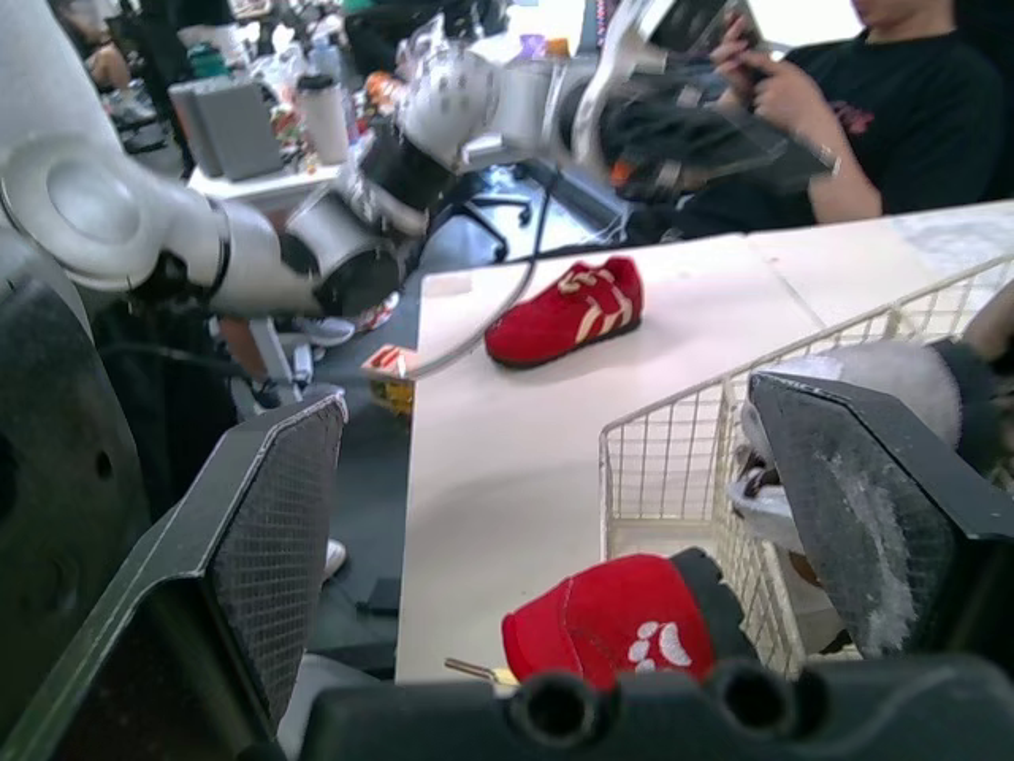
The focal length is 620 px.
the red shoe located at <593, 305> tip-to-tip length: 152 millimeters
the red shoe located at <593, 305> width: 63 millimeters
